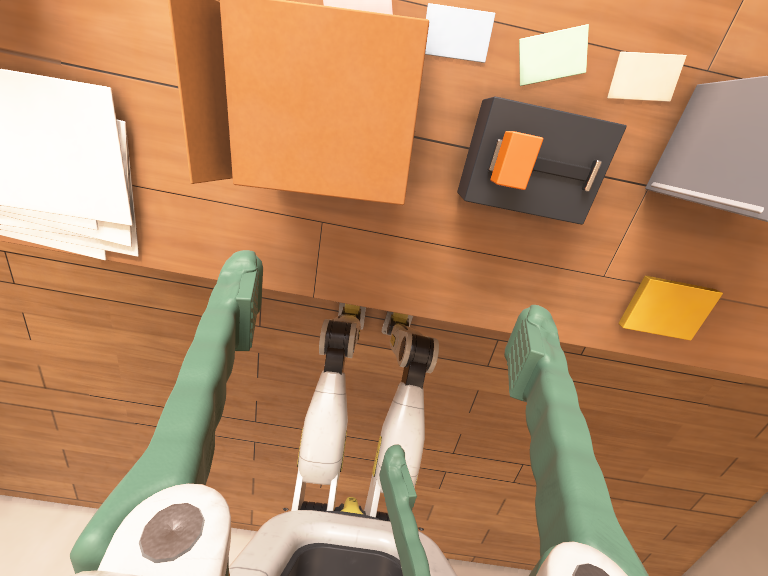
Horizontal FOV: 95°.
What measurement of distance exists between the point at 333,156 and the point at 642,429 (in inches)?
79.26

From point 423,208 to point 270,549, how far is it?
0.593 m

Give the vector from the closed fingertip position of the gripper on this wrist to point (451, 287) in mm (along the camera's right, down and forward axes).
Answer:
(106, -10, 387)

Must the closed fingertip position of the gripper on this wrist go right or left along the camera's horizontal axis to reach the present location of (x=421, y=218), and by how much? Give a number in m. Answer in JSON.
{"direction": "right", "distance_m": 0.053}

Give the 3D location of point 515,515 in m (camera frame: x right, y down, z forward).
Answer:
(0.741, 1.282, 1.974)

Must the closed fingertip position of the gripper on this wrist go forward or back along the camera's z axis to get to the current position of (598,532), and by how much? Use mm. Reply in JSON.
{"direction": "back", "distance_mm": 100}

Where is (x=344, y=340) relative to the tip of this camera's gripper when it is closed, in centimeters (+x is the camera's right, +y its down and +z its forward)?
(-10.2, 12.3, 70.3)

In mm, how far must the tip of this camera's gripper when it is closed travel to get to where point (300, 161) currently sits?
238

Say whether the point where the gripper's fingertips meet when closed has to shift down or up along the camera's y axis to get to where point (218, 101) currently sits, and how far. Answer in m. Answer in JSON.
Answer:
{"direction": "up", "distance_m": 0.196}

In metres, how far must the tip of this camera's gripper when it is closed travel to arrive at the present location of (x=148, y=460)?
0.119

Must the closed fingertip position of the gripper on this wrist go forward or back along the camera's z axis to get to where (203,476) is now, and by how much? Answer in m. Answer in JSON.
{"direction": "back", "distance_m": 0.095}

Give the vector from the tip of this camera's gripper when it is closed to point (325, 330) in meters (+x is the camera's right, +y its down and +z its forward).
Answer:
(-0.150, 0.098, 0.704)

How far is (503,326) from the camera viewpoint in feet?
1.942

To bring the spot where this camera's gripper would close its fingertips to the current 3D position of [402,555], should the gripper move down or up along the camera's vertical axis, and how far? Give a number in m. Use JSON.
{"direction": "down", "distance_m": 0.156}

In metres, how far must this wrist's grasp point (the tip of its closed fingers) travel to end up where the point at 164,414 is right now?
0.111

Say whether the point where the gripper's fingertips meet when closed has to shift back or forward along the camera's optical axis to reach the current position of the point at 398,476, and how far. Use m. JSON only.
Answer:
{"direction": "forward", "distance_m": 0.072}

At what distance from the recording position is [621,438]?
5.581 ft

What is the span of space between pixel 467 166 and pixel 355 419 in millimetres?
1490

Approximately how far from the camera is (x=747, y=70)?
42.8cm

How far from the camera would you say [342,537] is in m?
0.668
